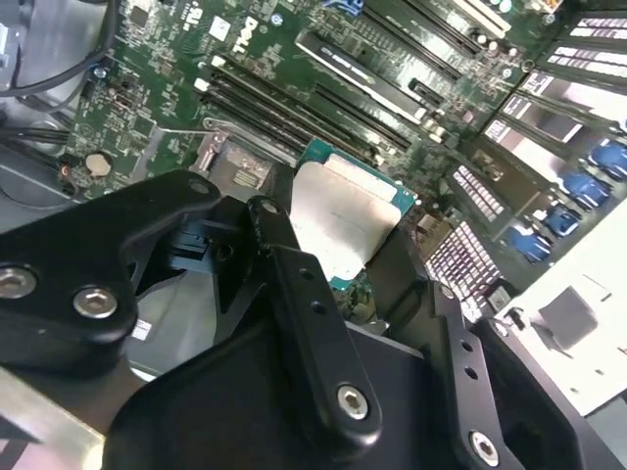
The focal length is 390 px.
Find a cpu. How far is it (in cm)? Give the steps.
Location: (343, 220)
Opposite edges: (294, 178), (380, 245)
Apparent size = √((380 − 294)² + (245 − 178)²) = 109 px
Physical size ≈ 4.2 cm
Depth = focal length × physical size ÷ apparent size = 390 × 4.2 ÷ 109 = 15.0 cm
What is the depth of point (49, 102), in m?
0.322
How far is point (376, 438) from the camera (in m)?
0.060
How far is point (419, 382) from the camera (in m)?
0.084
